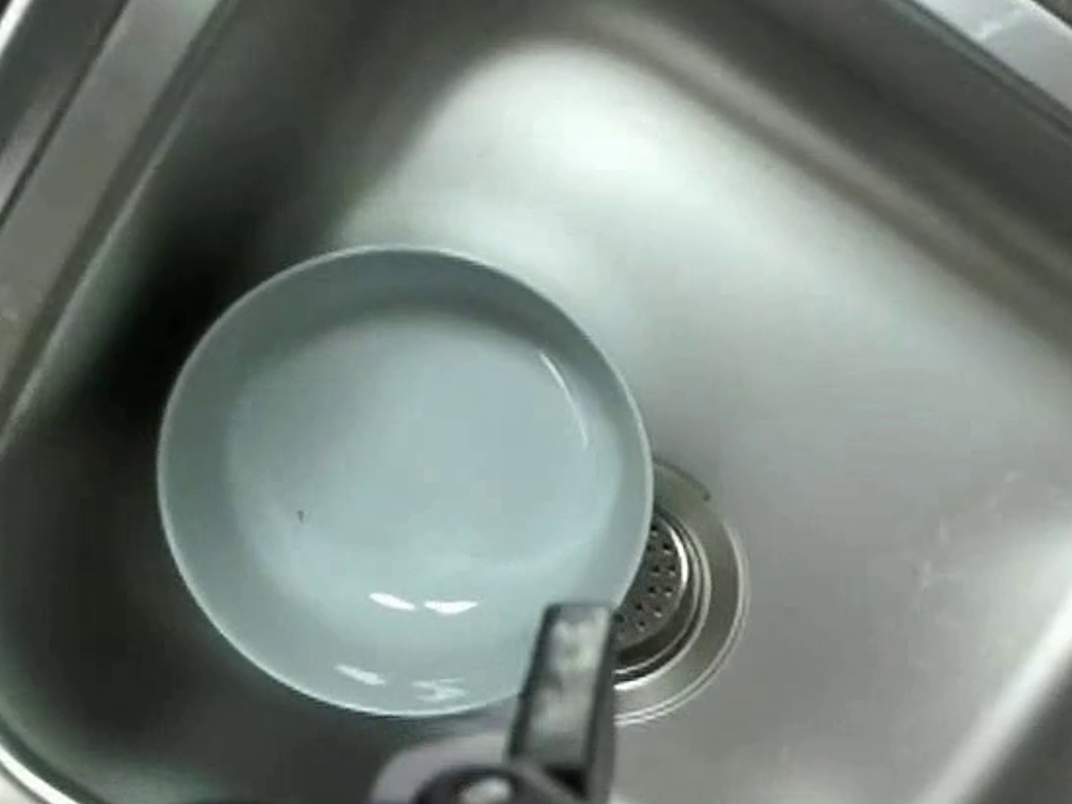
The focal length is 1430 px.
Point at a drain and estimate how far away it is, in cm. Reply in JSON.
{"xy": [684, 594], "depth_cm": 60.9}
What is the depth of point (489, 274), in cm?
52.4
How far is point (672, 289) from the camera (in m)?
0.582
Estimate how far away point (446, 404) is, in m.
0.581
